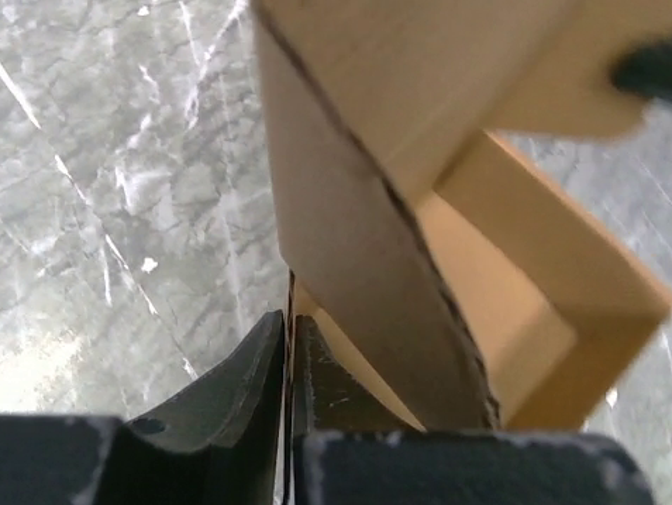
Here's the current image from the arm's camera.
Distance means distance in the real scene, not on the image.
As the crow flies, the point at (x=11, y=288) to the point at (x=97, y=316) is 35 mm.
Straight-line distance, the point at (x=4, y=360) to the point at (x=490, y=224): 217 mm.
Measured from the camera, the point at (x=490, y=224) is 262 mm away.
The point at (x=97, y=316) lies at roughly 223 mm from the camera.
The depth of the point at (x=171, y=72) exceeds that of the point at (x=4, y=360) by 46 mm.
